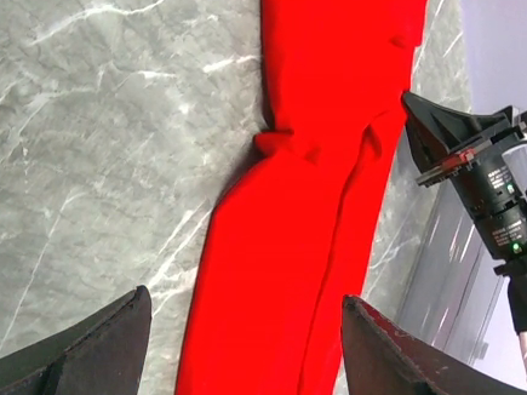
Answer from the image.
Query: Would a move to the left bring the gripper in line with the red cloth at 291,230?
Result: No
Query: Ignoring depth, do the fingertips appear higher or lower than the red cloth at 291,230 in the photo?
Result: Lower
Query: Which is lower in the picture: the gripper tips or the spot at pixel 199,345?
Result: The spot at pixel 199,345
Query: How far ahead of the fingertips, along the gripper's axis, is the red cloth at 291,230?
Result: ~172 mm
